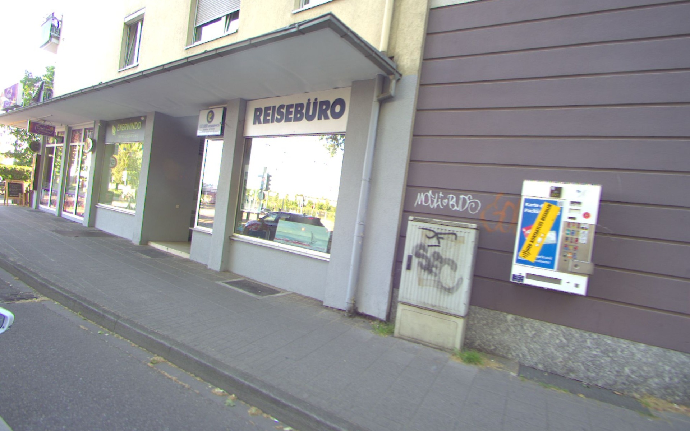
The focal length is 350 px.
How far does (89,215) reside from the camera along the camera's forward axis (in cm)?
1075

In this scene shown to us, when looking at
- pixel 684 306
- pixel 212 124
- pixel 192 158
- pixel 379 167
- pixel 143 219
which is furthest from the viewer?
pixel 192 158

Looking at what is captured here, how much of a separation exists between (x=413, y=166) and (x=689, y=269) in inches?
111

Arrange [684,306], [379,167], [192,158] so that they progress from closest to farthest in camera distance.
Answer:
[684,306] < [379,167] < [192,158]

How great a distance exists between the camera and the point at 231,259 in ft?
22.0

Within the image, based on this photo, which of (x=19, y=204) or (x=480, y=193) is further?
(x=19, y=204)

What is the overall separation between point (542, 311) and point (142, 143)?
9.77m

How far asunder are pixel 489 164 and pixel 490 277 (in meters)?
1.25

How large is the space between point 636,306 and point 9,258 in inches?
353

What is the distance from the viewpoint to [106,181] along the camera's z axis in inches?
434

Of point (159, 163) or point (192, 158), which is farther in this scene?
point (192, 158)

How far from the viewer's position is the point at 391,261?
4.48 m

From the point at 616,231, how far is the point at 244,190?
565 centimetres

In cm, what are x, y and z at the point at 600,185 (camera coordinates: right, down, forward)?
(255, -38, 356)

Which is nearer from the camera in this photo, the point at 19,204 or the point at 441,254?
the point at 441,254

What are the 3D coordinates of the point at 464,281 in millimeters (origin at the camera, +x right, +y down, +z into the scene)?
(1270, 584, 3824)

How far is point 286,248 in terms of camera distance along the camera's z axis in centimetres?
584

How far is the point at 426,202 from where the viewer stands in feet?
14.4

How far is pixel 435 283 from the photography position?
3960 millimetres

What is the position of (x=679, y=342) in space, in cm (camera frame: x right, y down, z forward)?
(303, 103, 323)

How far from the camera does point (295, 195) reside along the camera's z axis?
10.6 meters

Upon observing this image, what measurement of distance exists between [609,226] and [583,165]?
2.11ft

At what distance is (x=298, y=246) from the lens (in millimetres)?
5897
